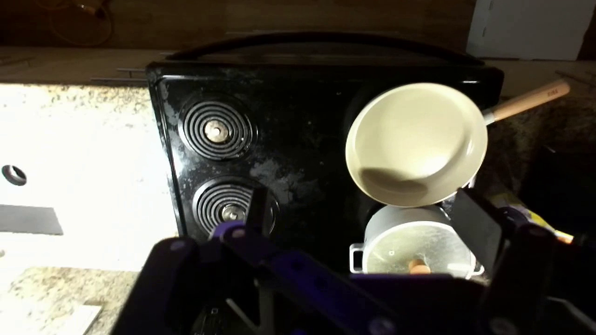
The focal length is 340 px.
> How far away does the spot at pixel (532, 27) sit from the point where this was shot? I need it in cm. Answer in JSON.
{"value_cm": 144.2}
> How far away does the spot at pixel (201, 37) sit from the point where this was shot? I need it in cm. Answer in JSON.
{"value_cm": 155.7}
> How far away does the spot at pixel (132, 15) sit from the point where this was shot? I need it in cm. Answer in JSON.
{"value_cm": 152.2}
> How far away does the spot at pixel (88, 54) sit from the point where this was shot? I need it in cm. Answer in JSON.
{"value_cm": 133.5}
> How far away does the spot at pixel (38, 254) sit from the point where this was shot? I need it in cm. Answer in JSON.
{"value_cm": 106.9}
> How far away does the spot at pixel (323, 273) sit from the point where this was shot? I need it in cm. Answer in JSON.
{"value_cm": 8.9}
